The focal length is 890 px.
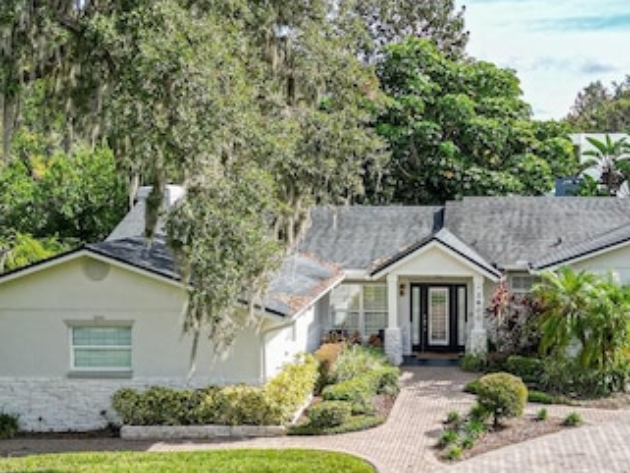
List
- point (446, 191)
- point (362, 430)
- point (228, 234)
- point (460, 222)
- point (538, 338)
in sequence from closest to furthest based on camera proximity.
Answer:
1. point (228, 234)
2. point (362, 430)
3. point (538, 338)
4. point (460, 222)
5. point (446, 191)

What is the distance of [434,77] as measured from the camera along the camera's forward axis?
36405mm

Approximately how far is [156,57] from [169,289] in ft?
22.1

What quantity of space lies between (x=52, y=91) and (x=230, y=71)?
3.78 metres

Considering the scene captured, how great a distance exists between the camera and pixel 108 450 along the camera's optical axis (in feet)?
58.3

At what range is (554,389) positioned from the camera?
66.2ft

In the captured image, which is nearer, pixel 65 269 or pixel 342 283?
pixel 65 269

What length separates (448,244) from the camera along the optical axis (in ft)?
79.5

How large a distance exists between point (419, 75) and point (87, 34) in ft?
75.3

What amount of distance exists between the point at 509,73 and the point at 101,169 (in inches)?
677

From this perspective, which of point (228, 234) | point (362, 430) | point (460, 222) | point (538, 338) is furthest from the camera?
point (460, 222)

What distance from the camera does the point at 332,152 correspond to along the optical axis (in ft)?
60.4

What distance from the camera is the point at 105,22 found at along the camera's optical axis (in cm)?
1375

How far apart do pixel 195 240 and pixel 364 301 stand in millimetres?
12441

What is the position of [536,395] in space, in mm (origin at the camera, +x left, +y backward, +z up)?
(-5002, -19552, -3596)

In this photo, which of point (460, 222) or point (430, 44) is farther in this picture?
point (430, 44)

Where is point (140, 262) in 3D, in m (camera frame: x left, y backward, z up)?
(3.60, -19.12, -0.54)

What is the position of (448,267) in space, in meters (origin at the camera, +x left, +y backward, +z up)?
(-3.68, -24.15, -0.87)

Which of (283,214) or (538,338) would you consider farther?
(538,338)

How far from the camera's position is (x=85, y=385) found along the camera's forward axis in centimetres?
1935

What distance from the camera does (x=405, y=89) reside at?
1407 inches

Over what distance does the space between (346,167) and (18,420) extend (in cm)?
875

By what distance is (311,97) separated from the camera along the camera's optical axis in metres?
18.0
